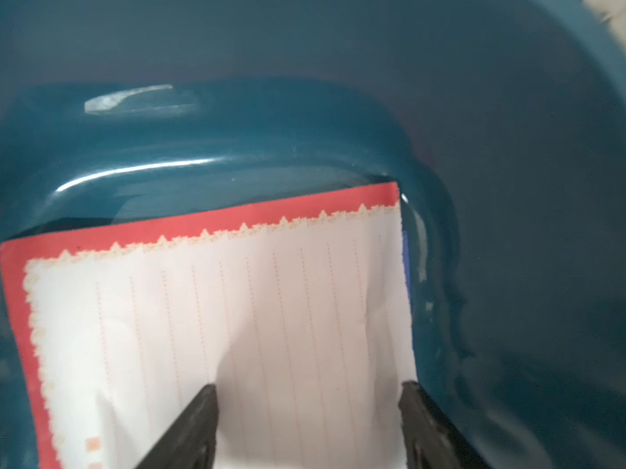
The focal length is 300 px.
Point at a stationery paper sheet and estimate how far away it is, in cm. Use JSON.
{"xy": [255, 298], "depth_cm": 10.1}
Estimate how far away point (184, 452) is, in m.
0.069
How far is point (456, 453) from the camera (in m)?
0.065
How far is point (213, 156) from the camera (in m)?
0.099
